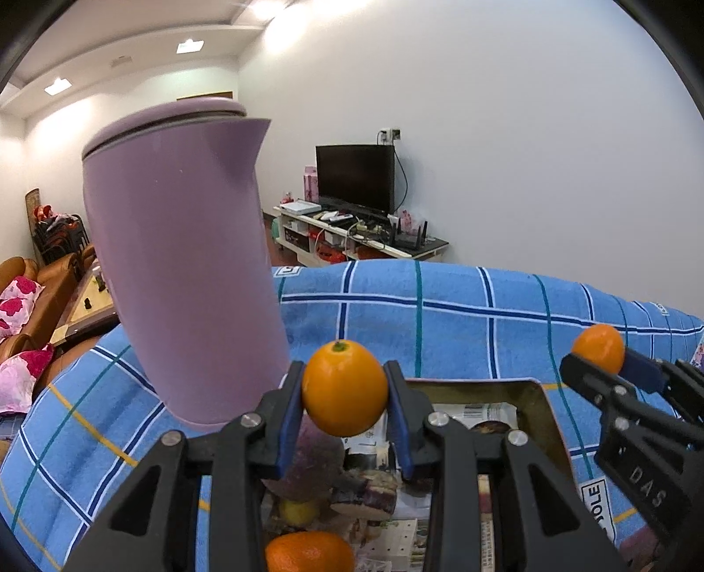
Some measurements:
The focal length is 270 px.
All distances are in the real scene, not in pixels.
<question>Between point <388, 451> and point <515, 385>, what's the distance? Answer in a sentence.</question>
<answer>Between point <388, 451> and point <515, 385>, the distance is 0.114 meters.</answer>
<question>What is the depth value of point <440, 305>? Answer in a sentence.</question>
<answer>Point <440, 305> appears at a camera distance of 0.264 meters.</answer>
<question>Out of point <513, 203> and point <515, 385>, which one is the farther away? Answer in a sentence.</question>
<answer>Of point <513, 203> and point <515, 385>, the more distant from the viewpoint is point <513, 203>.</answer>
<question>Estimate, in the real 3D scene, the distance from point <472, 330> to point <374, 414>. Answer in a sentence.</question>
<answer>From point <472, 330> to point <374, 414> it is 0.199 meters.</answer>
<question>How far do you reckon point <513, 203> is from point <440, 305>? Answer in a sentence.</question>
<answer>The real-world distance between point <513, 203> and point <440, 305> is approximately 1.229 meters.</answer>
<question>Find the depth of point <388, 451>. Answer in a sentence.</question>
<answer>The z-distance from the camera to point <388, 451> is 0.145 meters.</answer>
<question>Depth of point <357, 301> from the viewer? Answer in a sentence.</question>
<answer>Looking through the camera, point <357, 301> is about 0.277 meters away.</answer>
